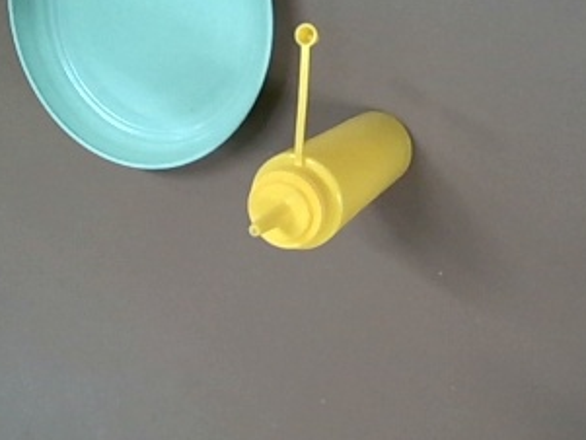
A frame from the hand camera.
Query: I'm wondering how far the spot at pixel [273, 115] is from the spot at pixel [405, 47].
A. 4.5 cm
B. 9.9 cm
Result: B
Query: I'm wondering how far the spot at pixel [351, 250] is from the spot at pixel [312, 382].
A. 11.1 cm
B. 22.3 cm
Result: A
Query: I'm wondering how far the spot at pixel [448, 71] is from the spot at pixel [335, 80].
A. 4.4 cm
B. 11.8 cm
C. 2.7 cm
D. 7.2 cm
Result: D
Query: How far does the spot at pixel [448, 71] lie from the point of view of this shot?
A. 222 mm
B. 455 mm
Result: B
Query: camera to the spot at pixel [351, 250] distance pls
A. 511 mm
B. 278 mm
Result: A
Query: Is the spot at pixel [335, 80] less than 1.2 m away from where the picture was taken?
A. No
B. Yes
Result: B
